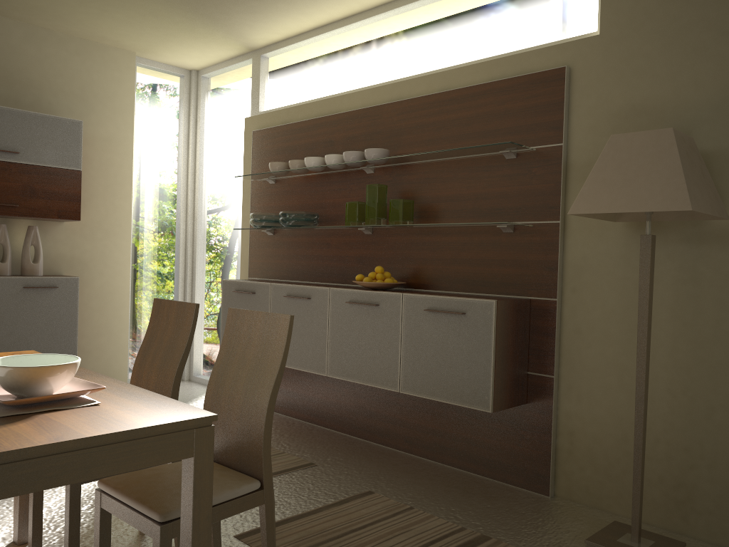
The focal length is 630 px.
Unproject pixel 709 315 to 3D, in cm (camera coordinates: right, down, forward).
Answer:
(154, 19, 283)

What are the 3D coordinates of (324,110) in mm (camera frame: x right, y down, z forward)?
(-291, -1203, 4647)

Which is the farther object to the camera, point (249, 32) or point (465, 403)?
point (249, 32)

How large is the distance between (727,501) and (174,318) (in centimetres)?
253

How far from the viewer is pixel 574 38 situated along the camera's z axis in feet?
11.1

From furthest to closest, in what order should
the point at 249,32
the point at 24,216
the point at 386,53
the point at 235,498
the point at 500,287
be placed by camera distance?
1. the point at 249,32
2. the point at 24,216
3. the point at 386,53
4. the point at 500,287
5. the point at 235,498

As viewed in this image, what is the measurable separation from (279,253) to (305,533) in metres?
2.56

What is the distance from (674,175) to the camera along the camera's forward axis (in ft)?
8.05

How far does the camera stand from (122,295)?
558 cm

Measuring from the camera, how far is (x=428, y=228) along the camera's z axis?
12.7 feet

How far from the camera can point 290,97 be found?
5120 millimetres

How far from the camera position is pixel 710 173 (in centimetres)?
283

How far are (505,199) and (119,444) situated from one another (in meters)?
2.58

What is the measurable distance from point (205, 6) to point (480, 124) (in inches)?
89.3

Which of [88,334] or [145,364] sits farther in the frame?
[88,334]

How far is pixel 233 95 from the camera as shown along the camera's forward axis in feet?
18.7

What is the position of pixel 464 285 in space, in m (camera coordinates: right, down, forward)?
(0.59, 0.07, 3.71)

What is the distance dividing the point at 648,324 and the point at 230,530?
203 centimetres

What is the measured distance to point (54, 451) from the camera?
1389mm

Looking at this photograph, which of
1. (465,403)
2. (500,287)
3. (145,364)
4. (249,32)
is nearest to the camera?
(145,364)

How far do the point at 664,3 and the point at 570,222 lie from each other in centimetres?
111

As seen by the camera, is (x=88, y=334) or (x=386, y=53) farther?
(x=88, y=334)

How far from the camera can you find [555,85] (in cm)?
332
